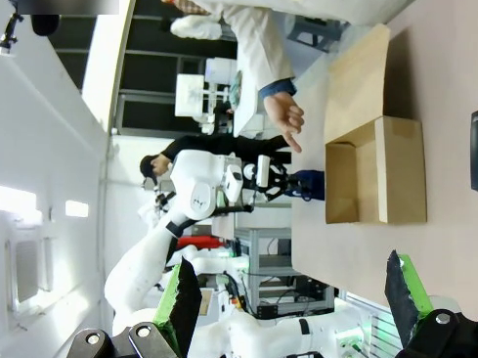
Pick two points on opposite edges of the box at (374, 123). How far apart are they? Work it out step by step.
True size ≈ 40.2 cm
Edge pixels: (373, 28), (376, 222)
Size in the image = √((376 - 373)² + (222 - 28)²) = 194 px
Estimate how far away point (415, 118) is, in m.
0.63
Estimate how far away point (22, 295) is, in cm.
219.1
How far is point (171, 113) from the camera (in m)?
6.62
